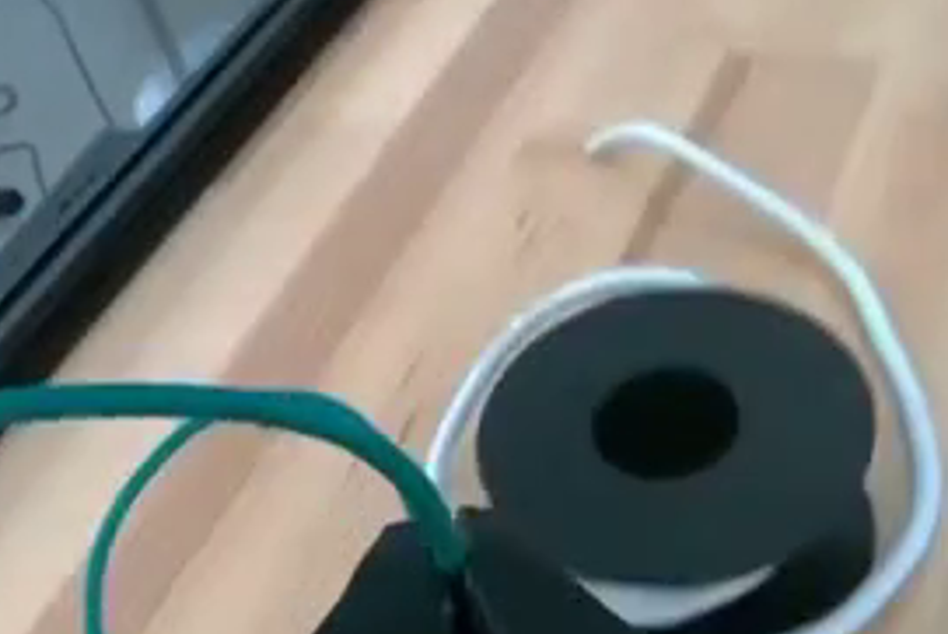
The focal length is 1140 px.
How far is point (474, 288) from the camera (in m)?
0.286
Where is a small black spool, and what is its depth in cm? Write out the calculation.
Location: (676, 418)
Endpoints: (480, 469), (865, 469)
Apparent span = 865 − 480 = 385 px
Actual span ≈ 6.3 cm
Distance from the camera = focal length × actual span ÷ apparent span = 1140 × 6.3 ÷ 385 = 18.7 cm
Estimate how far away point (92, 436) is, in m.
0.293
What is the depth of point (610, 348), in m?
0.212
